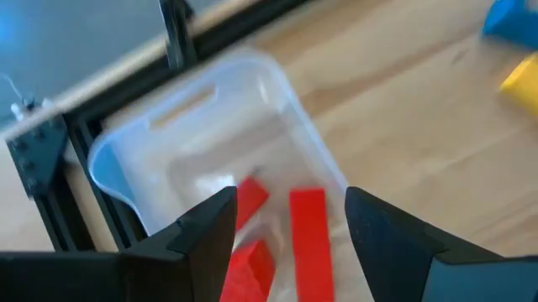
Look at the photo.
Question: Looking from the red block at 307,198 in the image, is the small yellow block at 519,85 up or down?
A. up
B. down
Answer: A

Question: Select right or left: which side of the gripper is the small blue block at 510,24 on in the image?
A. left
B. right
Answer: B

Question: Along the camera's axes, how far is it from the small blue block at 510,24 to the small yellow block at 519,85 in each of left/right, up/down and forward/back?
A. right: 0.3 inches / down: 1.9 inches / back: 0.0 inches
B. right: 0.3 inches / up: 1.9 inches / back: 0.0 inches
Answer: A

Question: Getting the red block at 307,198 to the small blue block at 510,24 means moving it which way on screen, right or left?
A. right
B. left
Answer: A

